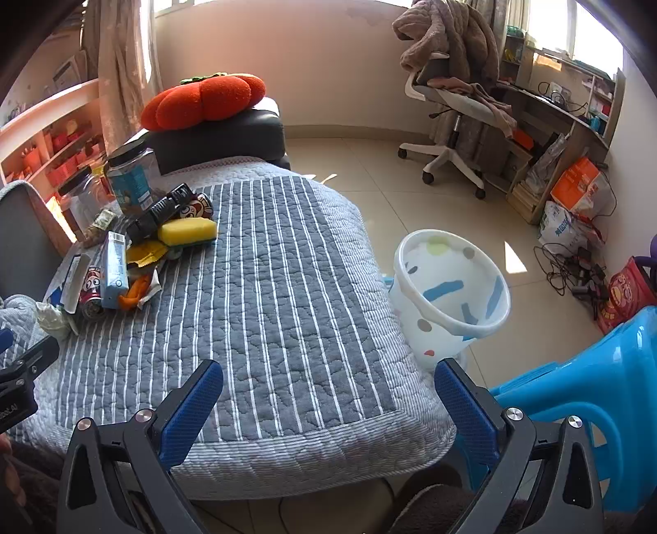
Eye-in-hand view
What's the z-distance of the white dotted bin @ (450, 296) from the camera? Answer: about 441 millimeters
What's the z-distance of the spot at (501, 412) from the camera? Answer: about 65 millimeters
What's the z-distance of the spot at (389, 154) from the camera? Answer: about 1355 millimeters
What's the z-distance of the spot at (306, 136) from the camera? Answer: about 1465 millimeters
What's the z-distance of the spot at (220, 294) from the camera? Answer: about 320 millimeters
